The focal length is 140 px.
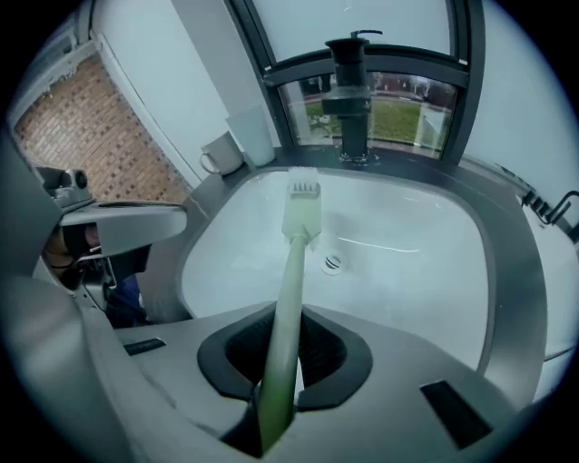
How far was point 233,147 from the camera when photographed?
322mm

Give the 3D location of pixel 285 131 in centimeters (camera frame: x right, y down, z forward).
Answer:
(-2.8, -70.2, 83.8)

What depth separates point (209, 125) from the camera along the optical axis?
2.126 ft

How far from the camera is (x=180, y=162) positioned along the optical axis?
139.6 cm

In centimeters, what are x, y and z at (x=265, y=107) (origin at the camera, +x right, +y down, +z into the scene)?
(-14.7, -76.5, 67.4)

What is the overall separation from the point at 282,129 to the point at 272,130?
0.228ft

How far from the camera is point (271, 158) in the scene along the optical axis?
32.2cm

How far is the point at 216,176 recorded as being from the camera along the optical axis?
1.282 feet

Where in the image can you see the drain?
(332, 263)

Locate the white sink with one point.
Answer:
(426,270)

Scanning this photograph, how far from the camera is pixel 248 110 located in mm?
215

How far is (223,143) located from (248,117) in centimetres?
11.0

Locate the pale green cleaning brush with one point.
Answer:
[303, 195]

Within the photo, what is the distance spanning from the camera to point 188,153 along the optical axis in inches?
42.98

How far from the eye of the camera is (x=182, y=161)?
131.4 centimetres

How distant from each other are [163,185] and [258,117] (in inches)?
87.04
